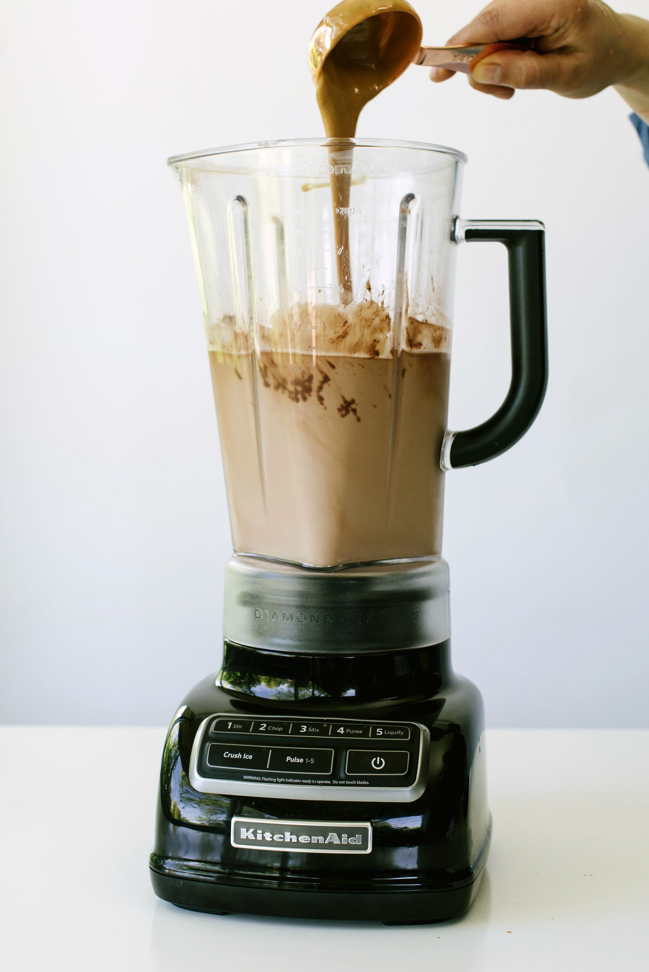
[INFO] the clear glass blender pitcher at pixel (345, 340) distance from the kitchenaid logo badge at pixel (301, 836): 24.1 cm
[INFO] the clear glass blender pitcher z-depth: 67.4 cm
[INFO] the brown smoothie mixture at pixel (334, 435) → the black blender handle at pixel (521, 341) length: 10.8 cm
[INFO] camera range to the blender at pixel (336, 536): 68.3 cm
[INFO] camera range to the blender base at pixel (383, 810): 62.0 cm
[INFO] sensor-to-point at (261, 807) distance: 62.7 cm
[INFO] estimated 3D distance, the point at (399, 55) to the blender base at pixel (383, 810): 39.6 cm
